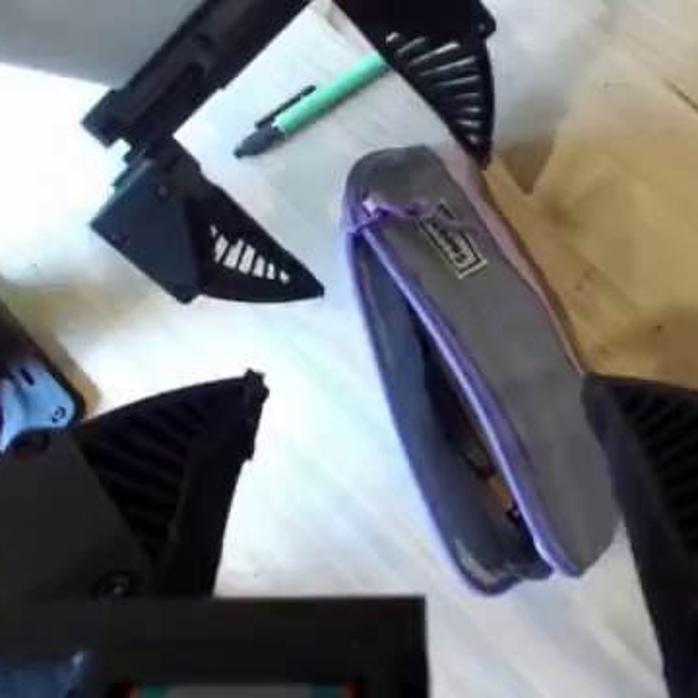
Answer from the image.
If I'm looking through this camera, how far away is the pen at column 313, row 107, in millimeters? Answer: Maybe 411 millimeters.
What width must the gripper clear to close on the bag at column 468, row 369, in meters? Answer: That'd be about 0.088 meters.
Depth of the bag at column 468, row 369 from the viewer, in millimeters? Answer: Its depth is about 300 millimeters.
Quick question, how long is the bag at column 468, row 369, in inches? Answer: Approximately 8.6 inches.
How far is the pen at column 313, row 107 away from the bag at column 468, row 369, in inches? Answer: Somewhere around 7.9 inches.
